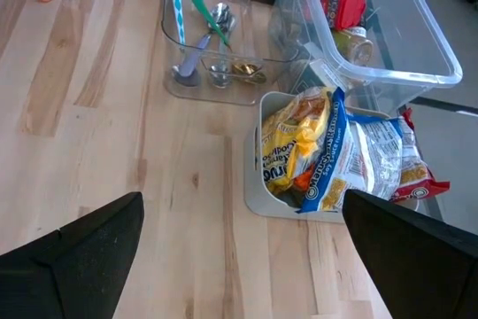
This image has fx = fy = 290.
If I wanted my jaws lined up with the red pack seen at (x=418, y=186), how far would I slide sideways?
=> right by 20.5 centimeters
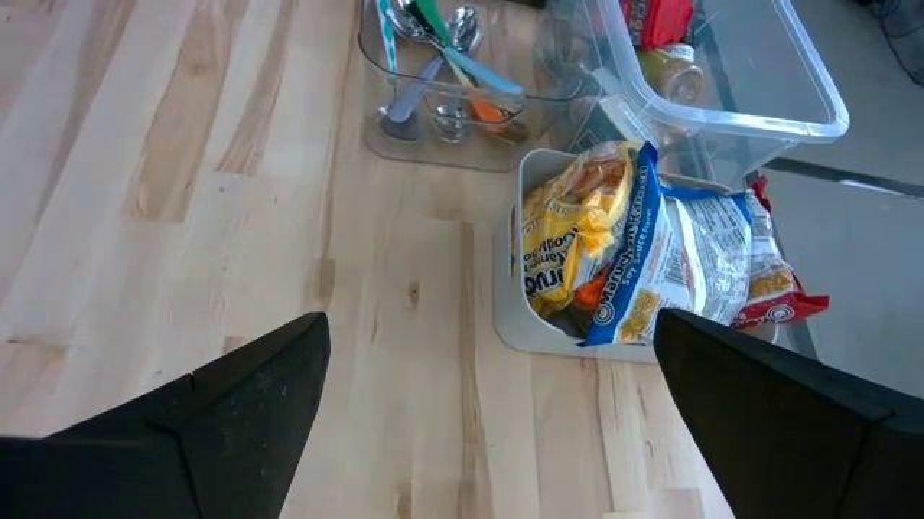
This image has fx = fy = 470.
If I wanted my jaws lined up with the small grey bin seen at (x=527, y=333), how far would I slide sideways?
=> right by 3.6 centimeters
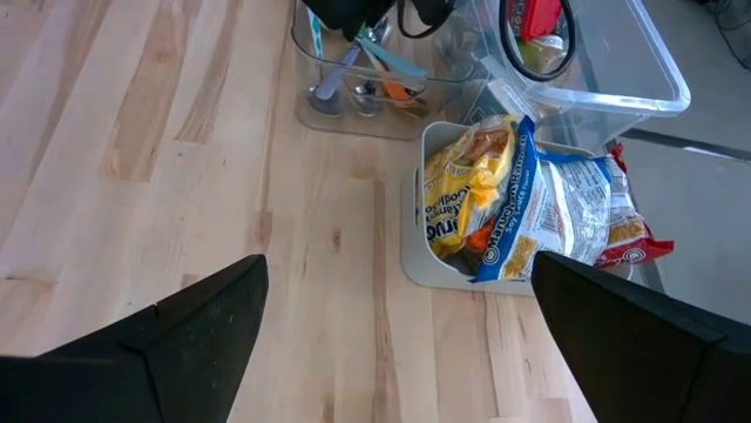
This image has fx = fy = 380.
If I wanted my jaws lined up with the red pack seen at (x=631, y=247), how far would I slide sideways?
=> right by 20.5 centimeters
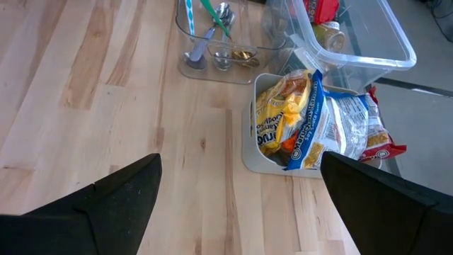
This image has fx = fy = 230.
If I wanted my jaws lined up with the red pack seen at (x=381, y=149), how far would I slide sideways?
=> right by 20.5 centimeters
